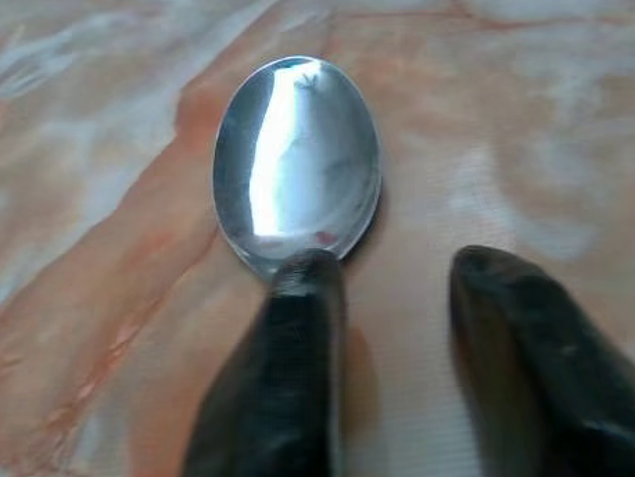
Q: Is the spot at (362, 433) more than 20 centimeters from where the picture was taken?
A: no
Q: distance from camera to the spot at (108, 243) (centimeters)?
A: Its depth is about 14.8 centimeters.
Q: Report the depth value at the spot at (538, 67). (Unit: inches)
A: 6.0 inches.
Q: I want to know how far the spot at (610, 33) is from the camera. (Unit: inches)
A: The depth is 6.1 inches.
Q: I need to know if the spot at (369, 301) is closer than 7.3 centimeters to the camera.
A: no
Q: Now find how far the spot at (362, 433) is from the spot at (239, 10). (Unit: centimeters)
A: Best guess: 15.9 centimeters.
